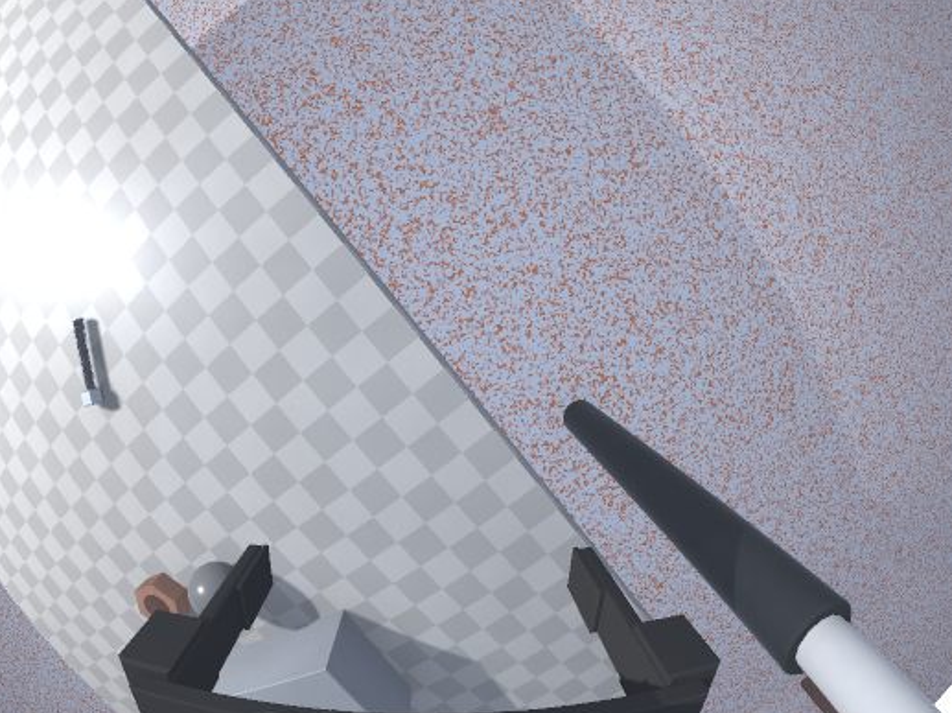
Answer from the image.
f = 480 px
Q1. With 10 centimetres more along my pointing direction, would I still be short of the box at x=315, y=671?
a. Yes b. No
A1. b.

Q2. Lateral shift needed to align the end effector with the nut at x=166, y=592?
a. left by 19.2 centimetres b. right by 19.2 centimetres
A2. a.

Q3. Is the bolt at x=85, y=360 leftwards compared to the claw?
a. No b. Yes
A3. b.

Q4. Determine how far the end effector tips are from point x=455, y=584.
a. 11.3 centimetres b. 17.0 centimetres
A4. b.

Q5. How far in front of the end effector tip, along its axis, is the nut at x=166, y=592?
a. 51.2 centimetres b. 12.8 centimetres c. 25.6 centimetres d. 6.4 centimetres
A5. b.

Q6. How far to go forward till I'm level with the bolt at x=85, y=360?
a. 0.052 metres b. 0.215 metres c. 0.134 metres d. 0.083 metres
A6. c.

